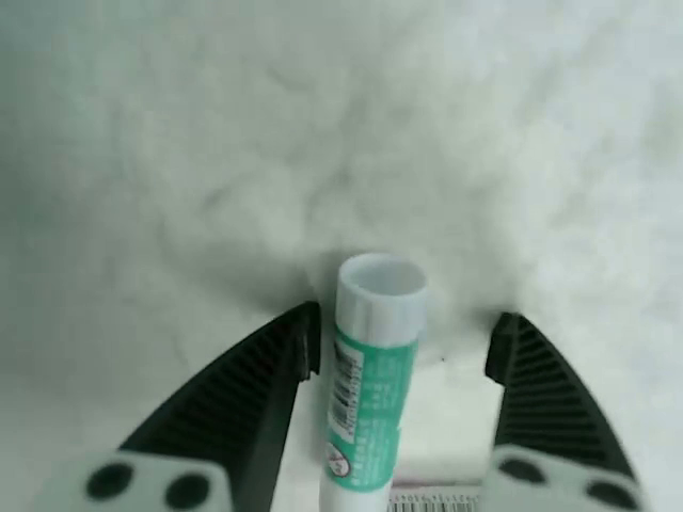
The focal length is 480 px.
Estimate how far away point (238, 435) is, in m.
0.087
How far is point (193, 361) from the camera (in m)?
0.137
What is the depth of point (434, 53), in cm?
10.2
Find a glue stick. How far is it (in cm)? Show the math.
Pixel: (380, 287)
Edges: (333, 381), (408, 387)
Size in pixels = sqrt((408 - 333)**2 + (387 - 381)**2) = 75 px
True size ~ 1.9 cm
Depth = focal length * true size / size in pixels = 480 * 1.9 / 75 = 12.2 cm
